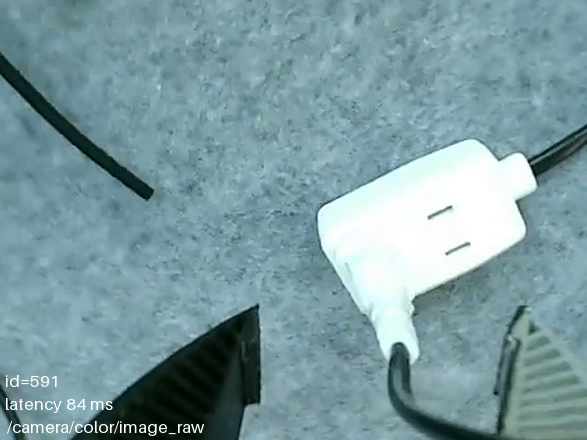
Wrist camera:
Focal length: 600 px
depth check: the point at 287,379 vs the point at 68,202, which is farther the point at 287,379
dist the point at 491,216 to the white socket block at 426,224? 0.6 inches
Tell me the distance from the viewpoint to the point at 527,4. 5.7 inches
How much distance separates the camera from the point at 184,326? 7.4 inches
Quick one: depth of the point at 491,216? 5.7 inches
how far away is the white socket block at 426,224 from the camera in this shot 5.8 inches
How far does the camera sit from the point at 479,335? 7.5 inches
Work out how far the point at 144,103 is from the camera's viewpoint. 6.1 inches
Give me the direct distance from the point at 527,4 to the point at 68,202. 5.1 inches
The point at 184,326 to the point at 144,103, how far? 2.8 inches
